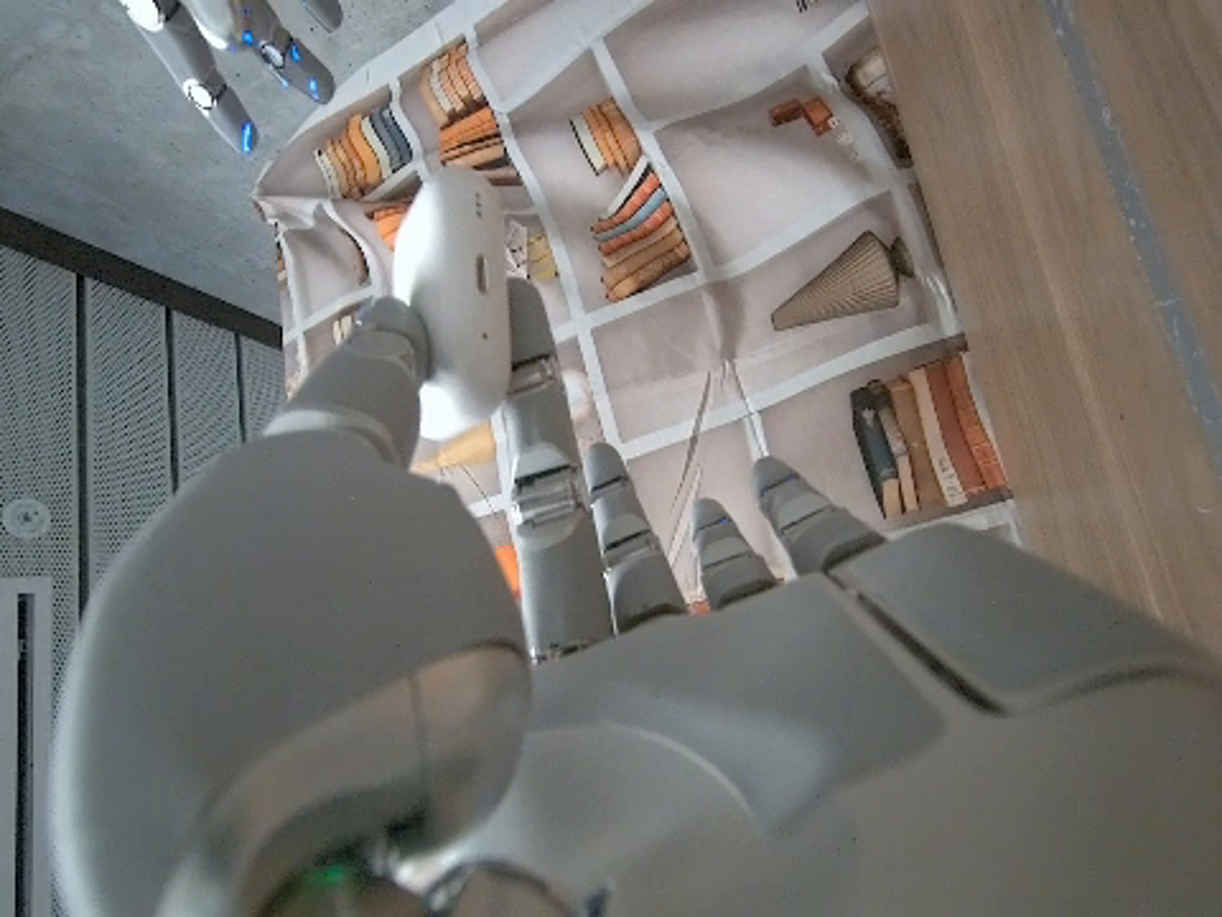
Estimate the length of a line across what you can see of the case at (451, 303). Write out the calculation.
True size ≈ 6.0 cm
Opposite edges: (443, 169), (459, 433)
Size in the image = √((459 - 443)² + (433 - 169)²) = 264 px
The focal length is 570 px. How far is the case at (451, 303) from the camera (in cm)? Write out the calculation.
Depth = focal length × true size / size in the image = 570 × 6.0 / 264 = 13.0 cm
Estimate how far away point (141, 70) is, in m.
0.951
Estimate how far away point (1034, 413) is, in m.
0.435
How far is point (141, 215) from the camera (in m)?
1.247
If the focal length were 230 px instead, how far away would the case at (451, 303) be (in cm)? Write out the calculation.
Depth = focal length × true size / size in the image = 230 × 6.0 / 264 = 5.2 cm
